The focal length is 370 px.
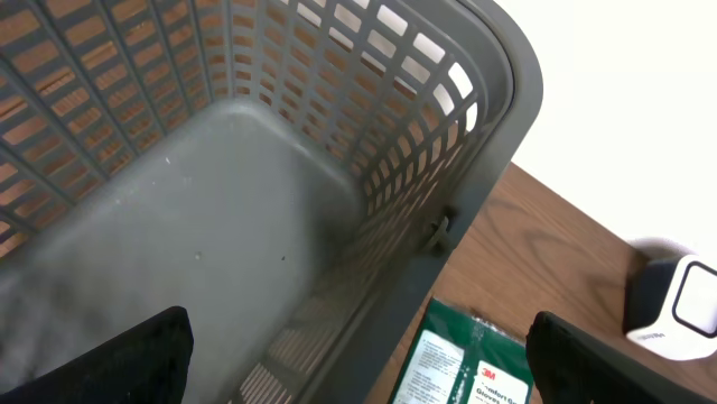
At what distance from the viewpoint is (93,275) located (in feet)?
1.178

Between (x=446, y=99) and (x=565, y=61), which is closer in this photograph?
(x=446, y=99)

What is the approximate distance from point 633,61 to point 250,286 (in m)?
0.480

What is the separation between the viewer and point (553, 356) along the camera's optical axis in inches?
3.28

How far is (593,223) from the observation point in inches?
22.31

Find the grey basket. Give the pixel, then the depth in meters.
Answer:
(492, 124), 0.213 meters

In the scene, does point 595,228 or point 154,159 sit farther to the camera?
point 595,228

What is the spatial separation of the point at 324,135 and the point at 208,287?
21.5cm

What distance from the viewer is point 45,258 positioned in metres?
0.352

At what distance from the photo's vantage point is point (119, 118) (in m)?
0.333

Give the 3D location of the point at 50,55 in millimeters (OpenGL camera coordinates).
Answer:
(-213, 100, -247)

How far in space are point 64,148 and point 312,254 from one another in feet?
0.824

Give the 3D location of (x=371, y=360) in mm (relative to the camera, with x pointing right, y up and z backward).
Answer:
(4, -63, -144)

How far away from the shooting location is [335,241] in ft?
1.427

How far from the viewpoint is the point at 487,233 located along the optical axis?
510mm

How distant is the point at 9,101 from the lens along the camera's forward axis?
24.4 centimetres

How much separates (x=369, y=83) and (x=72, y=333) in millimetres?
363

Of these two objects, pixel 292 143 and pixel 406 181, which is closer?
pixel 406 181
